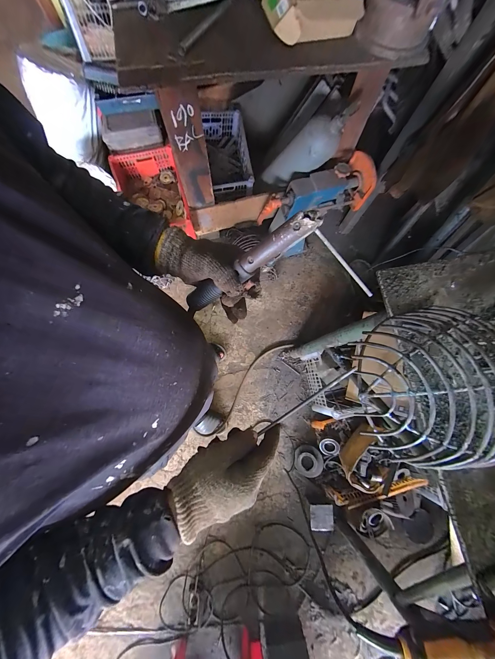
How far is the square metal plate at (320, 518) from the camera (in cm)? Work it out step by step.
Edges: (322, 504), (322, 532)
Actual size ≈ 12.3 cm
Size in the image = 532 - 504 = 28 px
Focal length ≈ 240 px
Depth = focal length × actual size / size in the image = 240 × 12.3 / 28 = 105.4 cm
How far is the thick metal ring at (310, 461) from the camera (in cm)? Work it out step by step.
Edges: (309, 445), (309, 479)
Actual size ≈ 16.1 cm
Size in the image = 479 - 445 = 34 px
Depth = focal length × actual size / size in the image = 240 × 16.1 / 34 = 113.6 cm
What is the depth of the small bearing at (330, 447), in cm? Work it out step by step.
Edges: (318, 446), (340, 446)
Actual size ≈ 10.1 cm
Size in the image = 340 - 318 = 22 px
Depth = focal length × actual size / size in the image = 240 × 10.1 / 22 = 110.2 cm
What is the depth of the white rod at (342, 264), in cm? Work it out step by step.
Edges: (315, 230), (371, 296)
Actual size ≈ 9.8 cm
Size in the image = √((371 - 315)² + (296 - 230)²) = 87 px
Depth = focal length × actual size / size in the image = 240 × 9.8 / 87 = 27.0 cm
